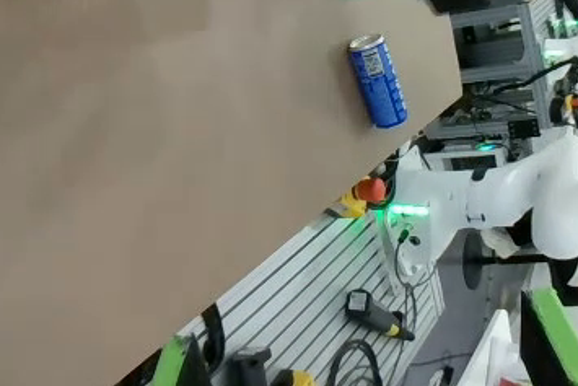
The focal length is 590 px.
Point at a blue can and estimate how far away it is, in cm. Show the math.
Position in the image: (368, 52)
Opposite edges: (363, 36), (393, 125)
Size in the image = √((393 − 363)² + (125 − 36)²) = 94 px
Real size ≈ 13.7 cm
Depth = focal length × real size / size in the image = 590 × 13.7 / 94 = 86.0 cm
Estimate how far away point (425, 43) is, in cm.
107.6
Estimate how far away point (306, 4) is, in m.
0.749
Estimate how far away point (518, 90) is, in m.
2.850
